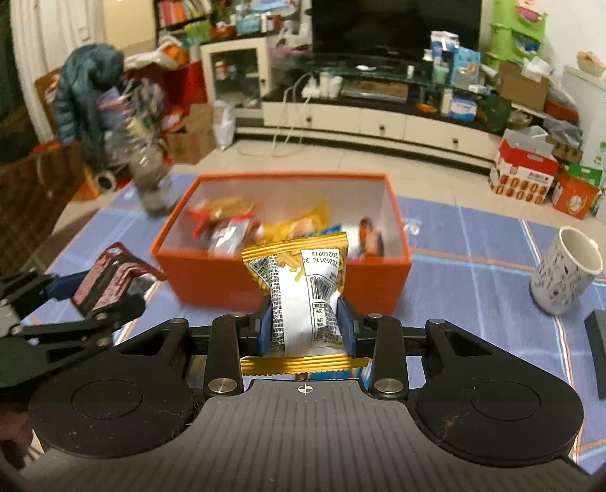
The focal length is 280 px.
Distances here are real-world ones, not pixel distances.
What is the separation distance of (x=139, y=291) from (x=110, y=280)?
0.025 meters

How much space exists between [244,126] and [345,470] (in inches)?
70.87

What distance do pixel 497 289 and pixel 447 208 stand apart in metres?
0.197

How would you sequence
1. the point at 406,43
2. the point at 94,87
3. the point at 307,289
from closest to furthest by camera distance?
the point at 307,289 < the point at 94,87 < the point at 406,43

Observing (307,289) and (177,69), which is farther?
(177,69)

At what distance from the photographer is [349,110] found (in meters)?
1.378

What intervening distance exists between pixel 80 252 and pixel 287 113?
1.335 meters

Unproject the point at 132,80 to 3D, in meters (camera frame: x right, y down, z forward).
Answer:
(-0.981, -0.868, 1.155)

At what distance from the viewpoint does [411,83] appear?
4.299ft

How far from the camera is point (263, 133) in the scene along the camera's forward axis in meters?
1.670

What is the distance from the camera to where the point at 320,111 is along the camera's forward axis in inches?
56.27

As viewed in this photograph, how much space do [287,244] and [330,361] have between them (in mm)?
65

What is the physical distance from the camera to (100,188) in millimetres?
1326

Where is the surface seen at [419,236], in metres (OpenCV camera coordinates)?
(0.180, -0.002, 0.442)

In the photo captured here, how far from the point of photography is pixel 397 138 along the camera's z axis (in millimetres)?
1402

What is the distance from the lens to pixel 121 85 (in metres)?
1.124

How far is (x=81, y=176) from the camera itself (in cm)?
101.3

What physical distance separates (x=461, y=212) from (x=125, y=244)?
64.0cm

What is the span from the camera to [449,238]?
438 millimetres

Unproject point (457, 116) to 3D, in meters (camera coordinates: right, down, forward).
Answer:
(0.769, -0.631, 1.232)

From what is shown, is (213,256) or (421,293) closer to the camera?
(213,256)

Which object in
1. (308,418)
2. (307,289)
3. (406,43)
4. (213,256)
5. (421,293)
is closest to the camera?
(308,418)

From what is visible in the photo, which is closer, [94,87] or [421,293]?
[421,293]
